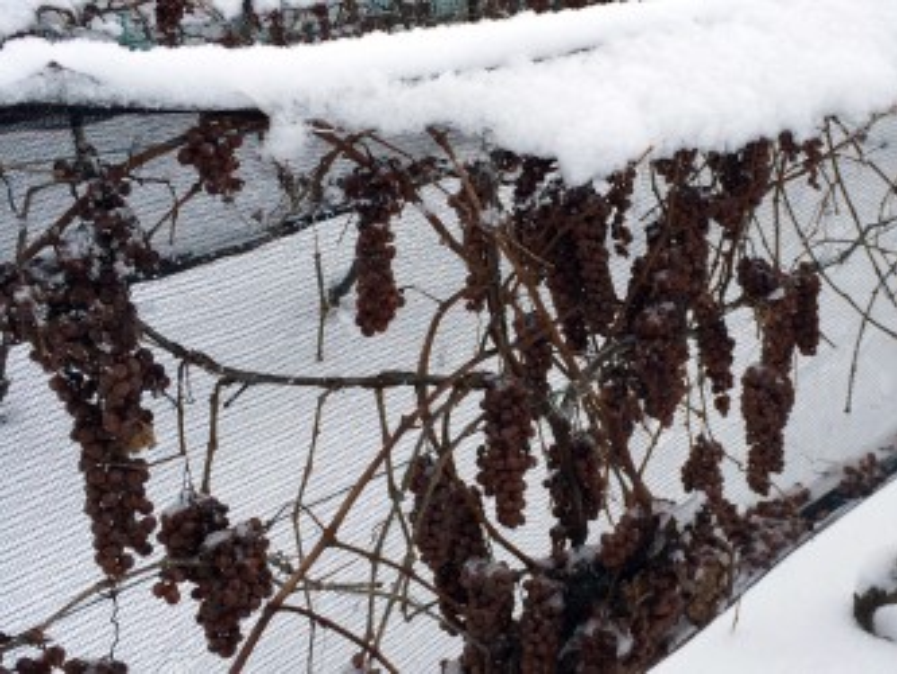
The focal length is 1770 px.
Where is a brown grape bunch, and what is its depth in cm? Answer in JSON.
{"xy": [375, 241], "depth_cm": 138.7}
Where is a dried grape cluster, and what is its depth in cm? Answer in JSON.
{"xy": [669, 295], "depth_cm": 156.4}
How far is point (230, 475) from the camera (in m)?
1.719
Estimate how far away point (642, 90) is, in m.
1.519
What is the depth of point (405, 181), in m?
1.406
